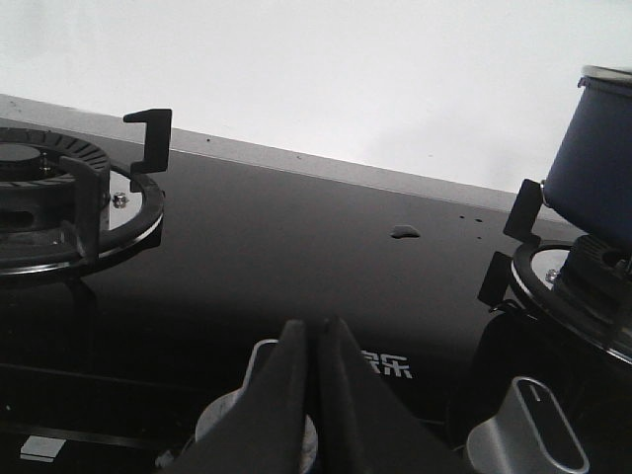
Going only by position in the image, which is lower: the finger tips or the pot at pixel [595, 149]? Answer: The finger tips are lower in the image.
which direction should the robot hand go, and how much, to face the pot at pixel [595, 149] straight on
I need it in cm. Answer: Jog 17.8 cm right and 0.4 cm up.
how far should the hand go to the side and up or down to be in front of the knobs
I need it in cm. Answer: 7.0 cm right and 5.1 cm down should do it.
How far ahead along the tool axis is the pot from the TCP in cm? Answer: 20.3 cm along the approach axis.
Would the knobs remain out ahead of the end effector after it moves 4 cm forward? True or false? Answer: false
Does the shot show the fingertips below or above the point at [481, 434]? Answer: The fingertips appear above the point at [481, 434] in the shot.
